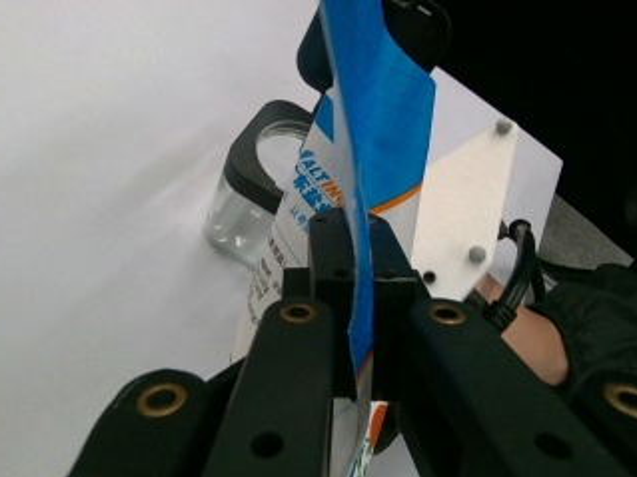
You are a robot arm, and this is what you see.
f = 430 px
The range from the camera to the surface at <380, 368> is 84 millimeters.
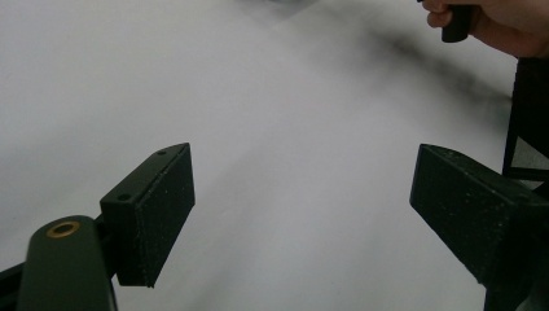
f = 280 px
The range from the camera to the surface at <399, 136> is 252 millimeters.
